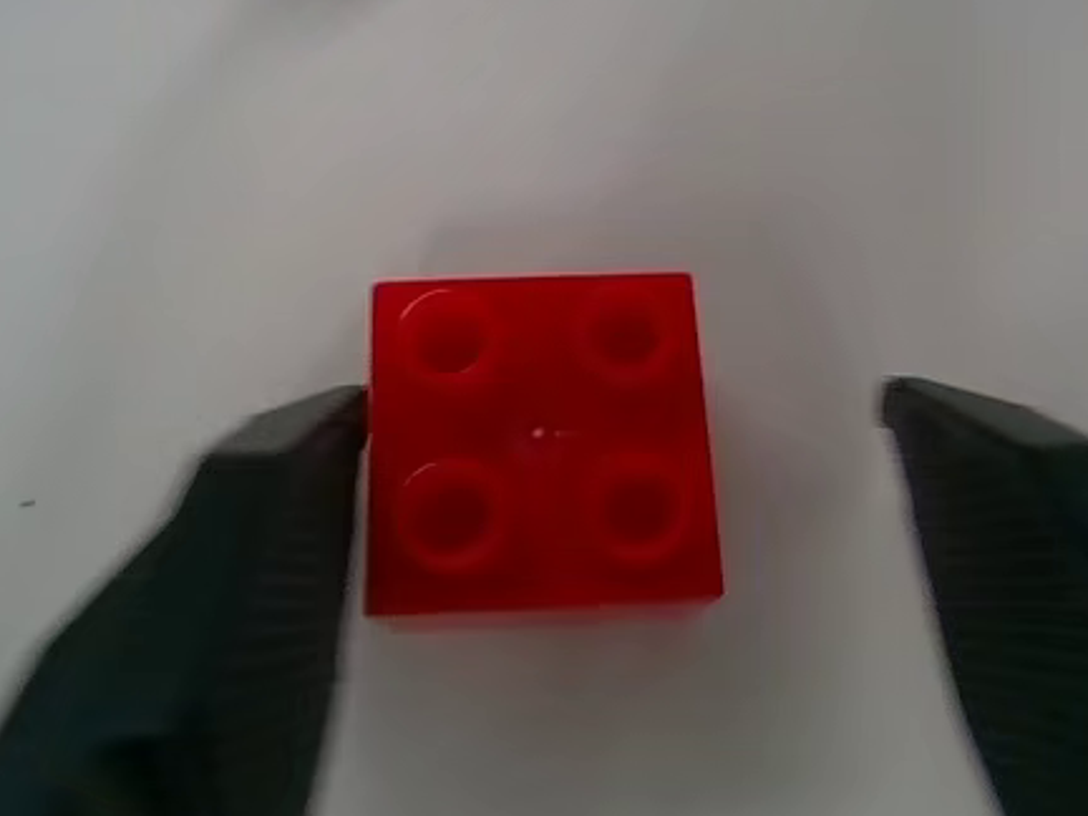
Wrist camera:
Operator: Judging by the image, how wide do you think the red block is?
Robot: 0.031 metres
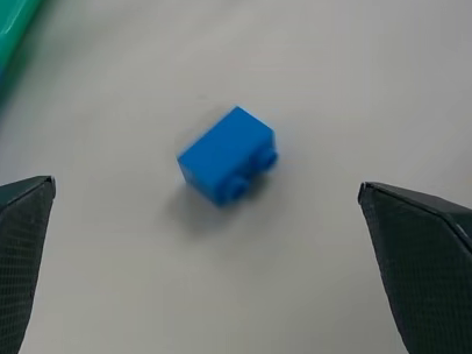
Operator: Judging by the image, how wide do you think the blue block is?
Robot: 0.035 metres
